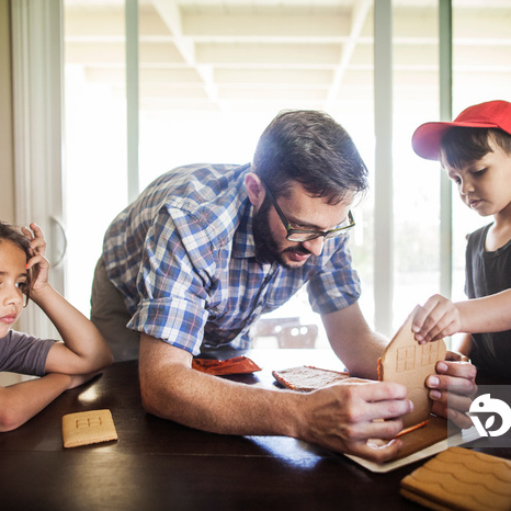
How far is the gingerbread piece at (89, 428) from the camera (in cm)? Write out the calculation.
Edges: (62, 433), (114, 424)
Physical span ≈ 10.5 cm
Apparent span = √((114 - 62)² + (433 - 424)²) = 53 px
Focal length ≈ 450 px
Distance from the camera = focal length · physical span / apparent span = 450 · 10.5 / 53 = 89.2 cm
